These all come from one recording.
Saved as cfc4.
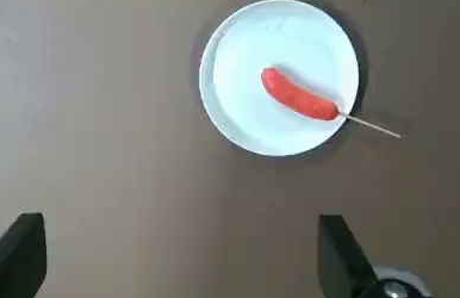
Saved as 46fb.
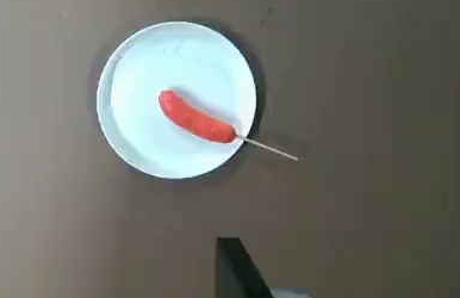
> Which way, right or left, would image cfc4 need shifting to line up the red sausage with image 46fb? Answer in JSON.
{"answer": "left"}
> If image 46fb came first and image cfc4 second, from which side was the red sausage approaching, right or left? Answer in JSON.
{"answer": "left"}
